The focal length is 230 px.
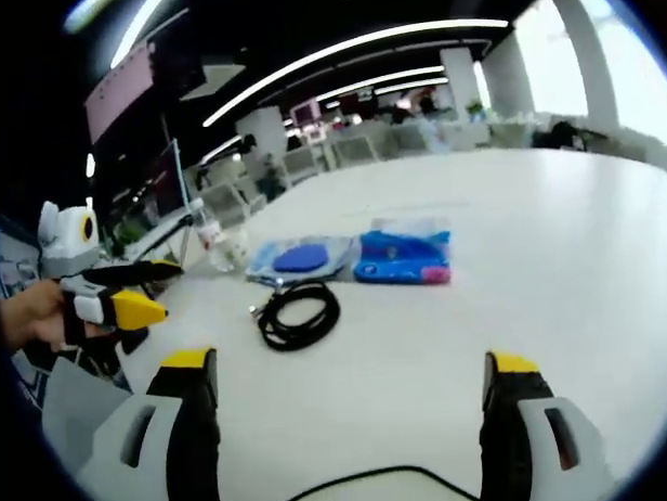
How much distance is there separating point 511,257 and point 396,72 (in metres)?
5.844

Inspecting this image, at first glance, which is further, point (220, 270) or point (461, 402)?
point (220, 270)

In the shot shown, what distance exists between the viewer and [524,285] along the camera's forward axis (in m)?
0.198

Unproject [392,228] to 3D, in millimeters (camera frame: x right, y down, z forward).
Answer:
(82, -31, 313)

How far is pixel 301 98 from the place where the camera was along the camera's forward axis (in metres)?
4.674

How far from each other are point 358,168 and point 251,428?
1.051m

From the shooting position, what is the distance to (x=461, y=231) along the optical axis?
335 mm

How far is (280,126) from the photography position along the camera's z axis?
4926 mm

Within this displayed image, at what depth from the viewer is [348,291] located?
306 millimetres

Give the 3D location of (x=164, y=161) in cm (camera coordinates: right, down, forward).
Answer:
(-60.6, -31.4, 60.5)

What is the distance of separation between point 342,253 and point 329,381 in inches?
8.44

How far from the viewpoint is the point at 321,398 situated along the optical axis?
181 mm

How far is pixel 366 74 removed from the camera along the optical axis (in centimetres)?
428.1

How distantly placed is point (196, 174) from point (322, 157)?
3.095m

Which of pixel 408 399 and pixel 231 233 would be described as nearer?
pixel 408 399

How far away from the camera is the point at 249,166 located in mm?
3421

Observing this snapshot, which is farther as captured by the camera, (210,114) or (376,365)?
(210,114)

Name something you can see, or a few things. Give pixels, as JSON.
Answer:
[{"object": "cable", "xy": [297, 310]}]
